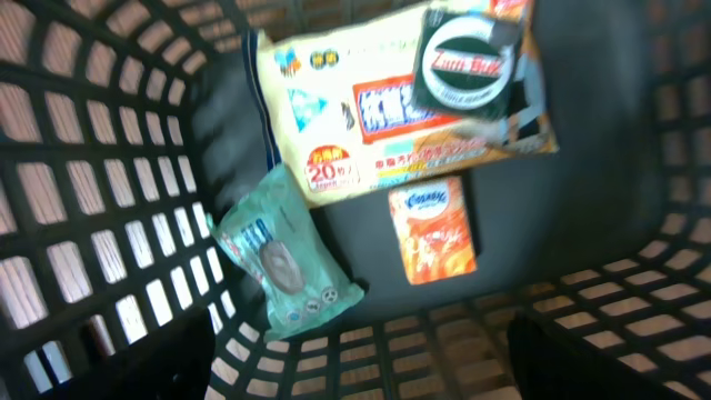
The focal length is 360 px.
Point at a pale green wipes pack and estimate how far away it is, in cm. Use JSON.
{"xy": [264, 233], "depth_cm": 25.7}
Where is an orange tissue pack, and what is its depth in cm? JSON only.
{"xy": [428, 209], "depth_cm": 27.3}
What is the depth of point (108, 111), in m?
0.197
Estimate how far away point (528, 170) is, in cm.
29.0
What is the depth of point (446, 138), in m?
0.258
